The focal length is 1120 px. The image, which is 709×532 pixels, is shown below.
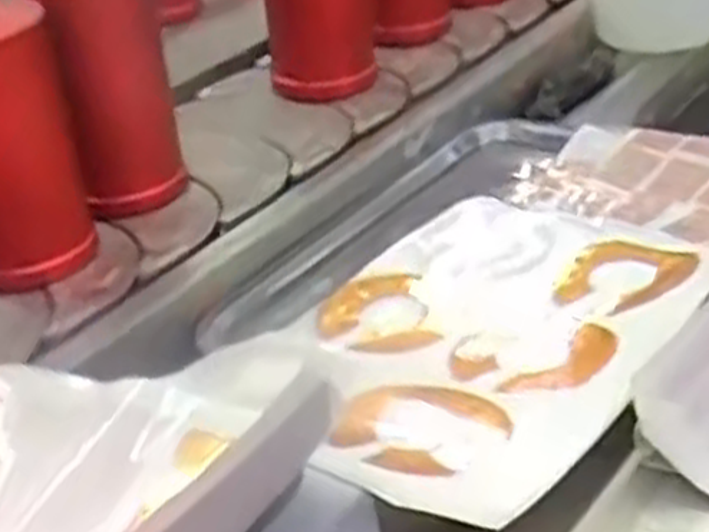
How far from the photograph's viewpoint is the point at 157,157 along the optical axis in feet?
2.575

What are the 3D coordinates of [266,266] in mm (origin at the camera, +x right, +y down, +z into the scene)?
(-55, 0, 696)

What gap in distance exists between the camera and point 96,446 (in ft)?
1.640

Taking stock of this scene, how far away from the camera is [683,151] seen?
77.7 cm

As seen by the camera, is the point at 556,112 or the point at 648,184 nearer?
the point at 648,184

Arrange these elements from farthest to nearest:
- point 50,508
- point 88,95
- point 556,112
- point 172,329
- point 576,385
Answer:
1. point 556,112
2. point 88,95
3. point 172,329
4. point 576,385
5. point 50,508

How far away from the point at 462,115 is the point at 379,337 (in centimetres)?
28.0

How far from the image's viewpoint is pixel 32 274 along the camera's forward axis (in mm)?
699

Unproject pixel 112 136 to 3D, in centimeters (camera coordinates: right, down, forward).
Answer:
(-16.2, -8.6, 75.1)

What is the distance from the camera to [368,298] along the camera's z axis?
0.682 m

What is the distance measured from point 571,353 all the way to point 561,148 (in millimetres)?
297

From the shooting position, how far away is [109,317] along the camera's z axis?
665 millimetres

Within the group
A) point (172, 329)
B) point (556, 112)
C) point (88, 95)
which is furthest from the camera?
point (556, 112)

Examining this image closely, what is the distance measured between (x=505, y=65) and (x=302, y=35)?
168 mm

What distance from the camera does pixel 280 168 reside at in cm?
81.9

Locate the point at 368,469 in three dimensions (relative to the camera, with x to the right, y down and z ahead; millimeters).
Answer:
(6, 94, 513)

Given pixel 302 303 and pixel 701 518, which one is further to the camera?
pixel 302 303

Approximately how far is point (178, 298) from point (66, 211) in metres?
0.132

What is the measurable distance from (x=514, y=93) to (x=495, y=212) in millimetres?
198

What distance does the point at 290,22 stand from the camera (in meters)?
0.922

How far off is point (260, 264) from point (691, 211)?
0.922ft

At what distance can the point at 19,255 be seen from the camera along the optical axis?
0.704 m
